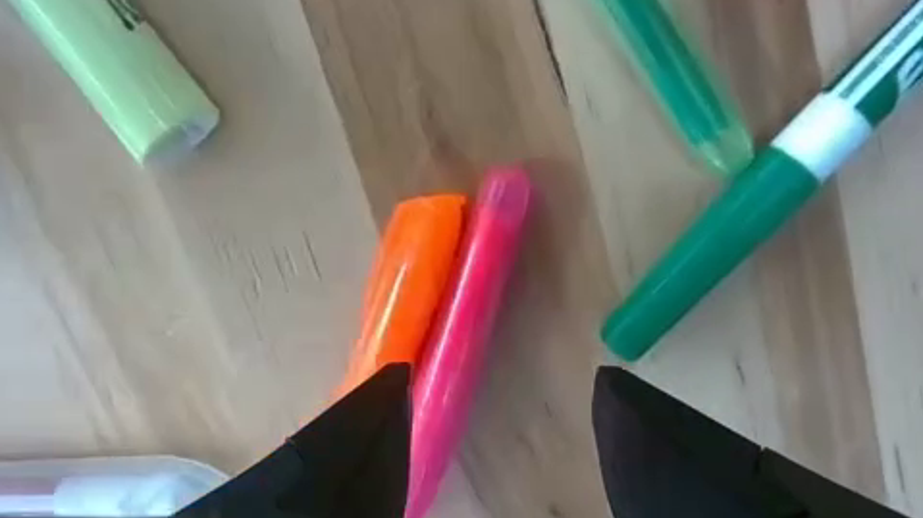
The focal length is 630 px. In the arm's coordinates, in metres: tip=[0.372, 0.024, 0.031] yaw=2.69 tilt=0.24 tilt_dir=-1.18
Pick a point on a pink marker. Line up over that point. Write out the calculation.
Pink marker: pixel (457, 347)
Spot straight below the gripper: (526, 360)
Error right in the picture ≈ -0.013 m
Error up in the picture ≈ 0.006 m
Picture right, in the arm's axes = (cos(yaw), sin(yaw)) = (cos(2.69), sin(2.69)) = (-0.900, 0.436)
Picture up, in the arm's axes = (-sin(yaw), cos(yaw)) = (-0.436, -0.900)
Move = error right × picture right + error up × picture up = -0.013 × (-0.900, 0.436) + 0.006 × (-0.436, -0.900) = (0.009, -0.011) m
New position = tip + move = (0.372, 0.024) + (0.009, -0.011) = (0.381, 0.013) m
Distance to move = √(0.009² + (-0.011)²) = 0.014 m
Already lined up (within 0.02 m)? 0.014 < 0.02, so yes
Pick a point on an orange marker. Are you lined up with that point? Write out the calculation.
Orange marker: pixel (401, 299)
Spot straight below the gripper: (526, 360)
Error right in the picture ≈ -0.023 m
Error up in the picture ≈ 0.015 m
Picture right, in the arm's axes = (cos(yaw), sin(yaw)) = (cos(2.69), sin(2.69)) = (-0.900, 0.436)
Picture up, in the arm's axes = (-sin(yaw), cos(yaw)) = (-0.436, -0.900)
Move = error right × picture right + error up × picture up = -0.023 × (-0.900, 0.436) + 0.015 × (-0.436, -0.900) = (0.014, -0.024) m
New position = tip + move = (0.372, 0.024) + (0.014, -0.024) = (0.386, 0.000) m
Distance to move = √(0.014² + (-0.024)²) = 0.028 m
Lined up (within 0.02 m)? 0.028 ≥ 0.02, so no
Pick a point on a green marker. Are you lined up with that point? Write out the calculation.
Green marker: pixel (783, 189)
Spot straight below the gripper: (526, 360)
Error right in the picture ≈ 0.045 m
Error up in the picture ≈ 0.036 m
Picture right, in the arm's axes = (cos(yaw), sin(yaw)) = (cos(2.69), sin(2.69)) = (-0.900, 0.436)
Picture up, in the arm's axes = (-sin(yaw), cos(yaw)) = (-0.436, -0.900)
Move = error right × picture right + error up × picture up = 0.045 × (-0.900, 0.436) + 0.036 × (-0.436, -0.900) = (-0.056, -0.013) m
New position = tip + move = (0.372, 0.024) + (-0.056, -0.013) = (0.316, 0.011) m
Distance to move = √((-0.056)² + (-0.013)²) = 0.057 m
Lined up (within 0.02 m)? 0.057 ≥ 0.02, so no
